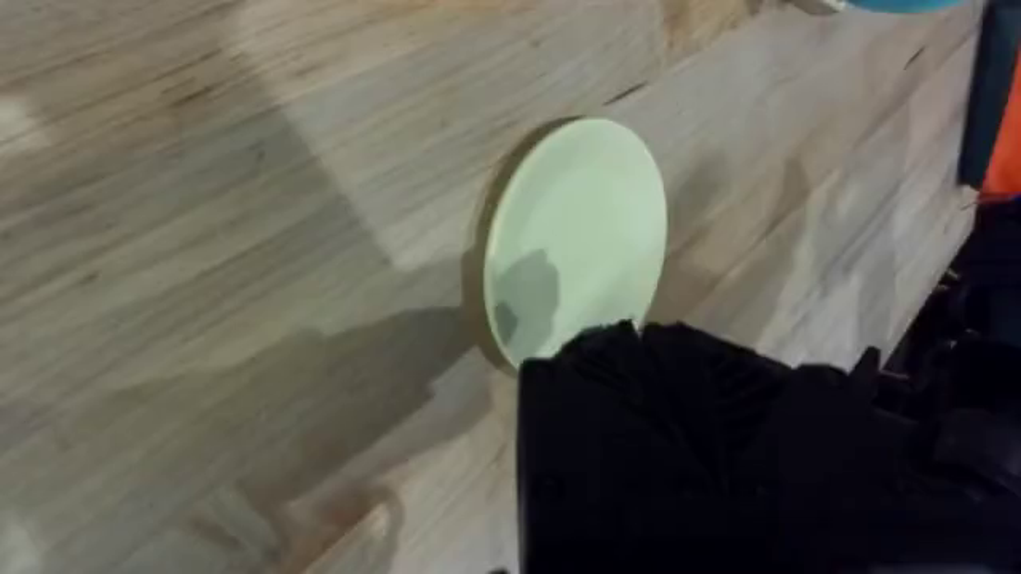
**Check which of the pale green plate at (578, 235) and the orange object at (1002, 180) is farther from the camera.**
The orange object

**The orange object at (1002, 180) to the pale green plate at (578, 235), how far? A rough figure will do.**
0.76m

